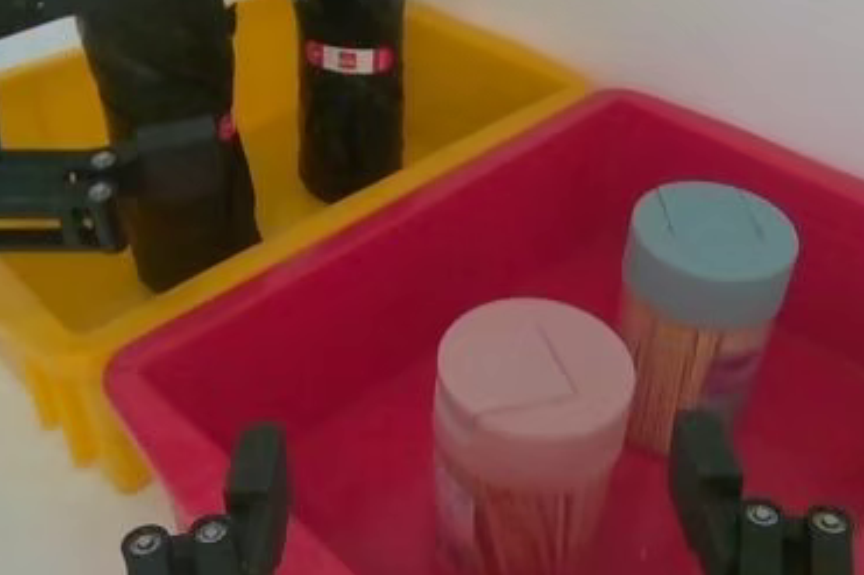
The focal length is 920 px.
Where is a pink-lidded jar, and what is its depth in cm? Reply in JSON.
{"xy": [532, 371], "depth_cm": 21.9}
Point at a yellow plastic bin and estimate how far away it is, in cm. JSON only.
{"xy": [59, 327], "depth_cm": 24.5}
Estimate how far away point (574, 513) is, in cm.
22.2
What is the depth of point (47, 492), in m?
0.287
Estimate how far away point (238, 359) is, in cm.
26.2
